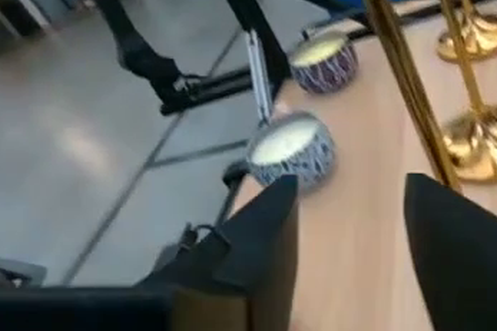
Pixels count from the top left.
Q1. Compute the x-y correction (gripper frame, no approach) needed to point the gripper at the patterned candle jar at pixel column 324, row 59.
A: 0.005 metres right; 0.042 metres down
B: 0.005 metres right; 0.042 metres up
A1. A

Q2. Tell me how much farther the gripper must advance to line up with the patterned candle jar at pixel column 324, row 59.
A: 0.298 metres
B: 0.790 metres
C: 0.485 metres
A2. A

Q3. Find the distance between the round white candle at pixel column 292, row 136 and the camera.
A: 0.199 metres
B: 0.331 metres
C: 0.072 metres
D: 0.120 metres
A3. B

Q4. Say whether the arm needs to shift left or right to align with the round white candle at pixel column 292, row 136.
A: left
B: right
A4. A

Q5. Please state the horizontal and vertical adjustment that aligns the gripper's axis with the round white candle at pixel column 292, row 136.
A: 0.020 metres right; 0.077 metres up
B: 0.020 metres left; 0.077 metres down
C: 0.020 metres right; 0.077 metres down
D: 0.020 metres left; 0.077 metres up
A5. B

